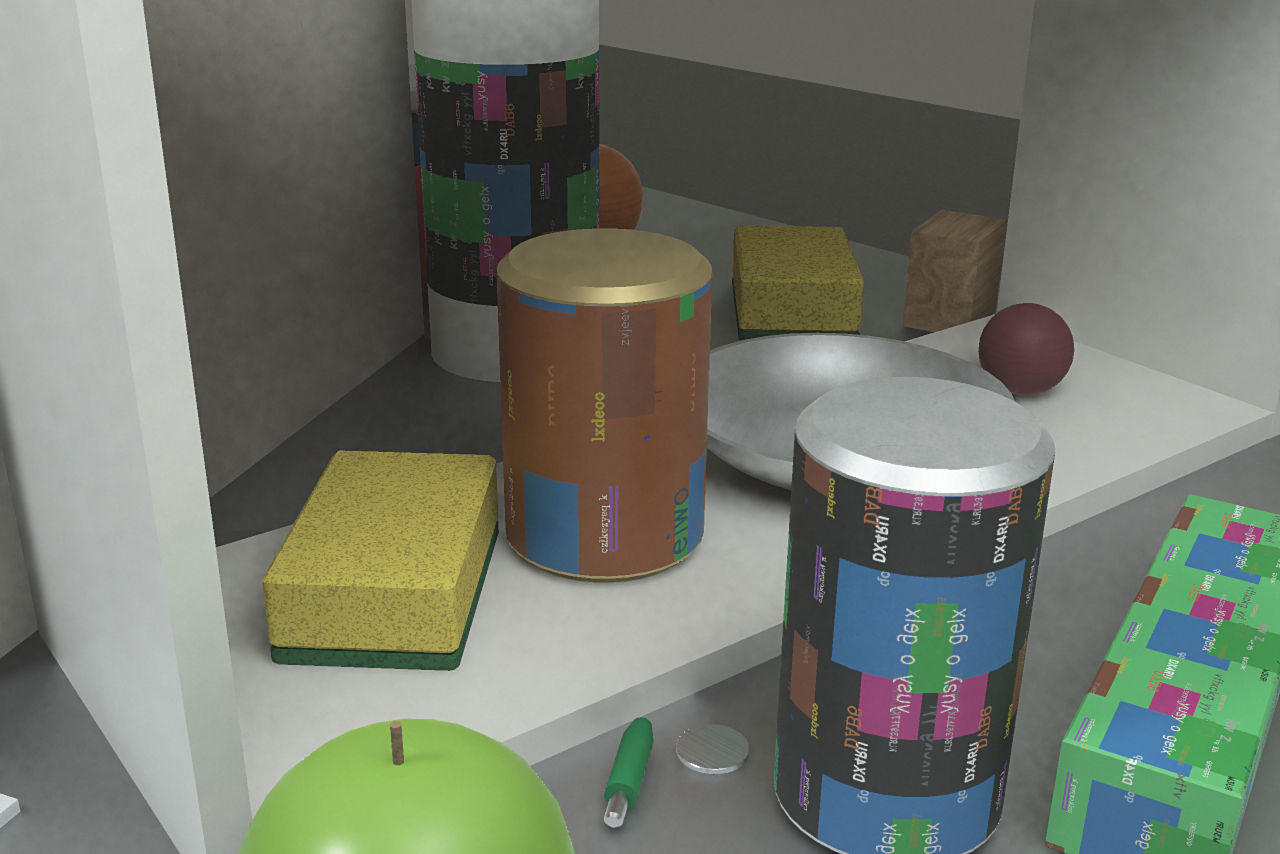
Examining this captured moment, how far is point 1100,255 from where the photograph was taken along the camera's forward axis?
692mm

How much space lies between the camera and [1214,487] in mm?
597

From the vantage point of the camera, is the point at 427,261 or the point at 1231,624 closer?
the point at 1231,624

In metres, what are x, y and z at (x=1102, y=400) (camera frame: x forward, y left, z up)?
(0.648, -0.214, 0.012)

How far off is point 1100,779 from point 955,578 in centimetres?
8.1

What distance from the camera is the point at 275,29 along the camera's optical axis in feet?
1.90

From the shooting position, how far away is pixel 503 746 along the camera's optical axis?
0.33 meters

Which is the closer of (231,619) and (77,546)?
(77,546)

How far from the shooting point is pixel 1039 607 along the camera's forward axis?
508mm

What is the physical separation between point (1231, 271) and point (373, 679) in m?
0.43

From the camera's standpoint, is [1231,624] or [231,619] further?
[231,619]

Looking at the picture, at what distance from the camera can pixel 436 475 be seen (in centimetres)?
49.9

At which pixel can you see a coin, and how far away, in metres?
[712,749], 0.428 metres

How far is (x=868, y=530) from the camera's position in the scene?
1.123ft

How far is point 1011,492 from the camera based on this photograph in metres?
0.34

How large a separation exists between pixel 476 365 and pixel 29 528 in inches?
10.85

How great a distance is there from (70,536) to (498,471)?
203mm

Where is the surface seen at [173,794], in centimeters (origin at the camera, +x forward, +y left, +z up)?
(37.6, 12.5, -9.9)

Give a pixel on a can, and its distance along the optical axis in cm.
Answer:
[907, 612], 34.7 cm
